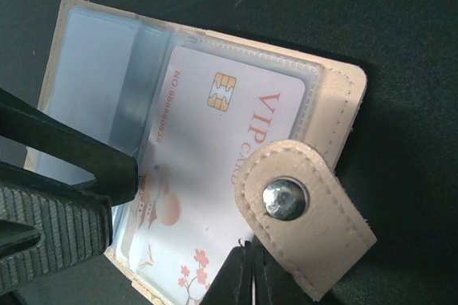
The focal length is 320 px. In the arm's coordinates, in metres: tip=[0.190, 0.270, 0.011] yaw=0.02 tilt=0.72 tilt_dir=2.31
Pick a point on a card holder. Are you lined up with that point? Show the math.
Card holder: at (109, 75)
Where the gripper would land if lowered straight down: (262, 258)
Gap right in the image ≈ -0.069 m
Gap up in the image ≈ 0.069 m
Image right, in the arm's axes = (cos(yaw), sin(yaw)) = (cos(0.02), sin(0.02)) = (1.000, 0.020)
Image up, in the arm's axes = (-sin(yaw), cos(yaw)) = (-0.020, 1.000)
Move = gap right * image right + gap up * image up = -0.069 * (1.000, 0.020) + 0.069 * (-0.020, 1.000) = (-0.070, 0.068) m
Goal = tip + move = (0.190, 0.270) + (-0.070, 0.068) = (0.120, 0.338) m
Distance to move = sqrt((-0.070)^2 + 0.068^2) = 0.098 m
Lined up (within 0.02 m)? 0.098 >= 0.02, so no
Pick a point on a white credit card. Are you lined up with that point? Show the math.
White credit card: at (224, 107)
Where the gripper would land if lowered straight down: (262, 258)
Gap right in the image ≈ -0.010 m
Gap up in the image ≈ 0.048 m
Image right, in the arm's axes = (cos(yaw), sin(yaw)) = (cos(0.02), sin(0.02)) = (1.000, 0.020)
Image up, in the arm's axes = (-sin(yaw), cos(yaw)) = (-0.020, 1.000)
Move = gap right * image right + gap up * image up = -0.010 * (1.000, 0.020) + 0.048 * (-0.020, 1.000) = (-0.011, 0.048) m
Goal = tip + move = (0.190, 0.270) + (-0.011, 0.048) = (0.179, 0.318) m
Distance to move = sqrt((-0.011)^2 + 0.048^2) = 0.049 m
Lined up (within 0.02 m)? 0.049 >= 0.02, so no
